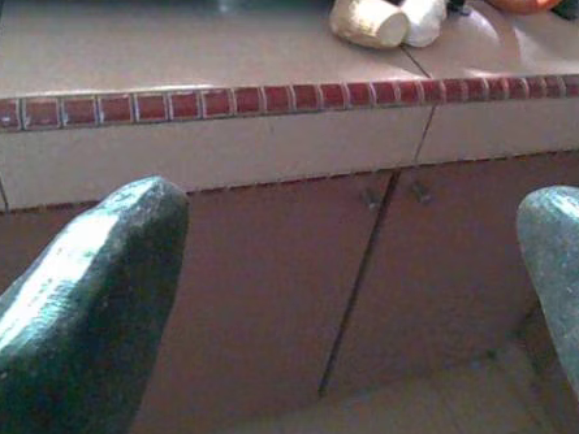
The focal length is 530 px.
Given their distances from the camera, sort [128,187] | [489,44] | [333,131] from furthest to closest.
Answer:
1. [489,44]
2. [333,131]
3. [128,187]

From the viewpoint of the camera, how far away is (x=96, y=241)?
7.2 cm

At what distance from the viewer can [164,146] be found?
1.062 ft

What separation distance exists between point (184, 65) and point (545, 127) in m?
0.298

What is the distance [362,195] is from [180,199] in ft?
1.372

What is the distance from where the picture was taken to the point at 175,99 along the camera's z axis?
1.029 feet

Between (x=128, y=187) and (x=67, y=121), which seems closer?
(x=128, y=187)

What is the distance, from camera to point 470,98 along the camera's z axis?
0.376 metres

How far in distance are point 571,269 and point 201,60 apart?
0.993 ft

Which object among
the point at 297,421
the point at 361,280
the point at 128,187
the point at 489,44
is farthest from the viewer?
the point at 297,421

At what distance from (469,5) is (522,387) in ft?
2.343

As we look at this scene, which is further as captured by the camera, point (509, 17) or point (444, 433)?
point (444, 433)

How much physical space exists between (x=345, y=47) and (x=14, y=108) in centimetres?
22.3

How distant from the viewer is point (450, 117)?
38.1cm

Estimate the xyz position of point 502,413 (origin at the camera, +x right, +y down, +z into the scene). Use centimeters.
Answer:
(37.0, 34.0, 91.5)

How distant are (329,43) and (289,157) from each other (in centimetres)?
9.7

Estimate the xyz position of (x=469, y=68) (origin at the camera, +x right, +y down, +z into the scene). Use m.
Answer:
(0.138, -0.115, 0.388)

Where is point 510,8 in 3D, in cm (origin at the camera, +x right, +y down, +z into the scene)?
(20.7, -19.5, 46.5)

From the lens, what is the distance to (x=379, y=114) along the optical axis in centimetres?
35.8

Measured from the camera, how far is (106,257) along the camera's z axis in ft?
0.229

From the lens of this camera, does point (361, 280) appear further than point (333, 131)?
Yes

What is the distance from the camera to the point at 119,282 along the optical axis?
0.071 metres

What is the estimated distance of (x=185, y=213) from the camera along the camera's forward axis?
3.94 inches
